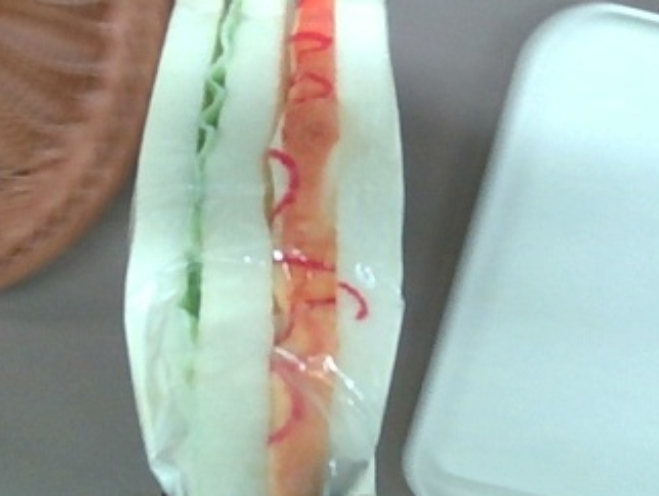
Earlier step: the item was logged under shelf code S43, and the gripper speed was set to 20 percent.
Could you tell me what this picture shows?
A wrapped white-bread sandwich with green and orange-red fillings lies on a grey surface between a brown, round-edged object and a white tray-like object.
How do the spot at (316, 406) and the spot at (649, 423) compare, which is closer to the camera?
the spot at (316, 406)
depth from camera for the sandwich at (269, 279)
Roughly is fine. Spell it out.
fourteen centimetres
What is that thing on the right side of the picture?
It is a plain white tray-like object with rounded corners.
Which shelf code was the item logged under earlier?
Shelf code S43
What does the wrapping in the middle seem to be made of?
It looks like clear plastic.
